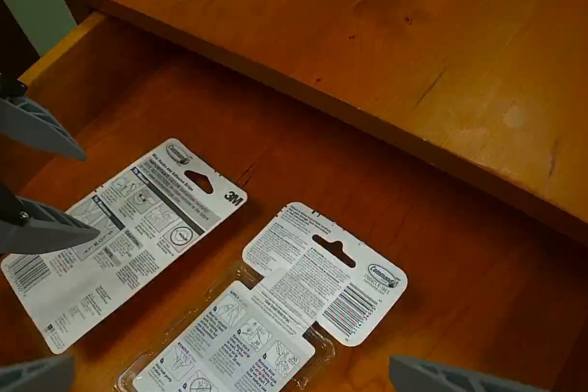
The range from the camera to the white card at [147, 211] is 13.7in.
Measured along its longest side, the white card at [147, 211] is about 6.7in.
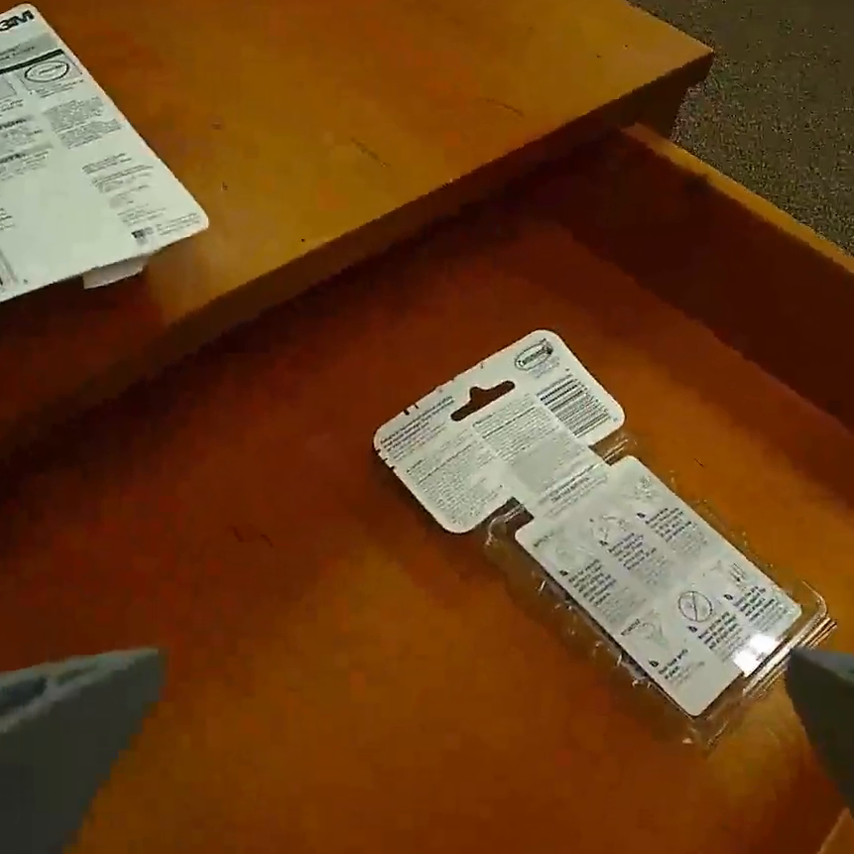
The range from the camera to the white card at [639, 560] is 14.2in.
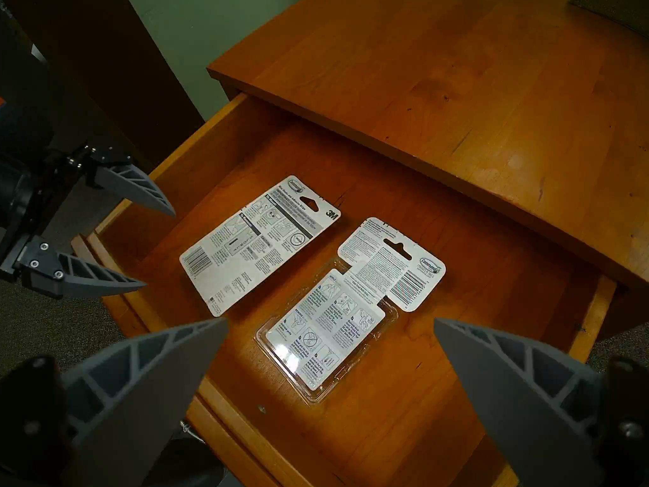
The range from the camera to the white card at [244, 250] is 13.2in.
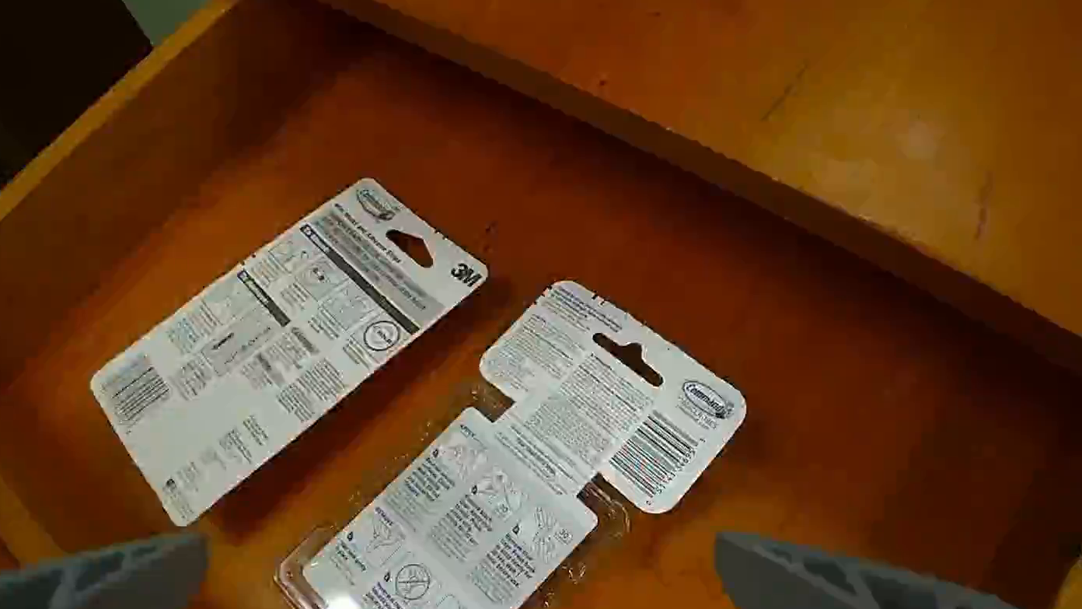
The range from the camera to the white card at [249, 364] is 13.2in.
